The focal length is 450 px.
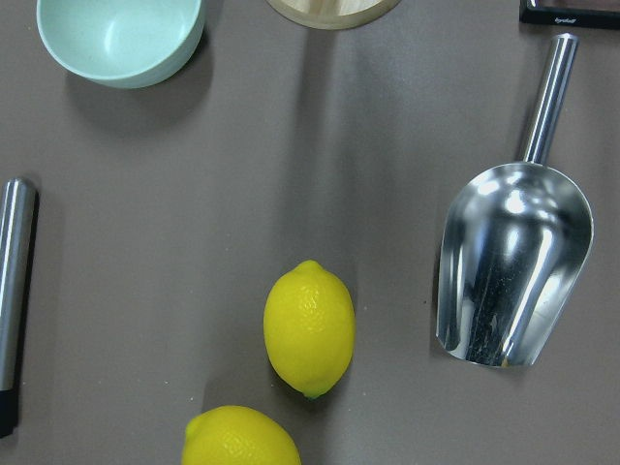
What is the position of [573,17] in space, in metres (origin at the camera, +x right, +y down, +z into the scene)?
(0.211, -0.171, 0.358)

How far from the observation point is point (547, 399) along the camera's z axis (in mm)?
327

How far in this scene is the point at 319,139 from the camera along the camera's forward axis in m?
0.373

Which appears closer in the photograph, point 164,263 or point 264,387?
point 264,387

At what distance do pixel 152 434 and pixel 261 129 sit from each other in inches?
10.26

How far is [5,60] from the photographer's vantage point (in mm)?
415

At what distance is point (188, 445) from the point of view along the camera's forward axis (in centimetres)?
29.9

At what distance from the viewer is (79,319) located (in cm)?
37.0

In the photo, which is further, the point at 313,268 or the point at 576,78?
the point at 576,78

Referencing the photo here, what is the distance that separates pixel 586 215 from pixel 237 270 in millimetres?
257

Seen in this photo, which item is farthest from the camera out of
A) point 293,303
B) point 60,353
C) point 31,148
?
point 31,148

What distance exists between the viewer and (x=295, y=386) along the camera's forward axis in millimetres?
300

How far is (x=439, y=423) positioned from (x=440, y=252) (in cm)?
12.8

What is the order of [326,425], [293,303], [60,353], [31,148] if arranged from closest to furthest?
[293,303]
[326,425]
[60,353]
[31,148]

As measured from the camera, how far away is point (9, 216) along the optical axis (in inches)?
14.50

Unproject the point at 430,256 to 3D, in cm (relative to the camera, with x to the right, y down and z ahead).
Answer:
(9.3, 2.0, 35.1)

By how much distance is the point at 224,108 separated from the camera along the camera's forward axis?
15.19 inches

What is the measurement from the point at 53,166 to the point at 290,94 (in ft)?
0.712

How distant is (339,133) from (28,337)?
0.310 meters

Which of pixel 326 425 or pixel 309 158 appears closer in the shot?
pixel 326 425

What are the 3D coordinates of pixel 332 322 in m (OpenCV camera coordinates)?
(0.014, 0.059, 0.292)

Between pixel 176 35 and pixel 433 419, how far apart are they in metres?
0.382

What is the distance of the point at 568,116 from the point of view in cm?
35.7
